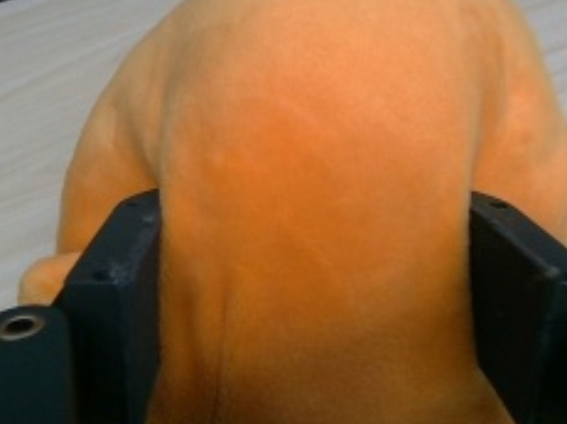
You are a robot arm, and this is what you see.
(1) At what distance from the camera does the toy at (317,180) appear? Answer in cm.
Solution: roughly 8.4 cm
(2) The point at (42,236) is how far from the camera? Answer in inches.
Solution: roughly 8.3 in
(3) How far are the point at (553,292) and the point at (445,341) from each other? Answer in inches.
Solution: roughly 0.9 in
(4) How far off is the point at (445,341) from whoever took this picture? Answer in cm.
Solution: roughly 8.9 cm
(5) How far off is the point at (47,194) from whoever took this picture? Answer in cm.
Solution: roughly 22.7 cm
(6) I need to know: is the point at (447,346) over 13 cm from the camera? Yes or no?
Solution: no
